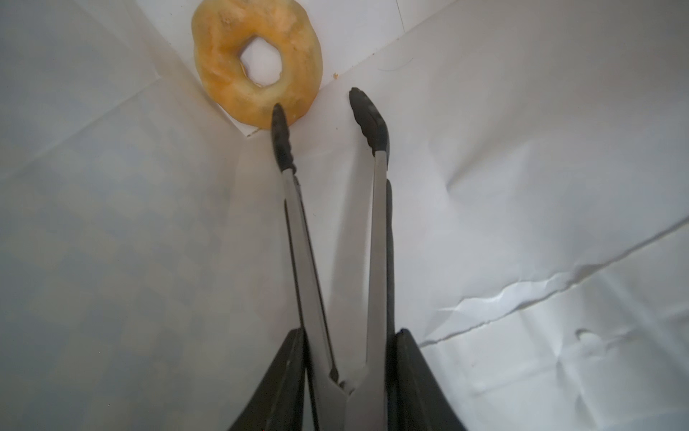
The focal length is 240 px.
Is the doughnut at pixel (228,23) less than 30 centimetres from where the fingers end? Answer yes or no. Answer: Yes
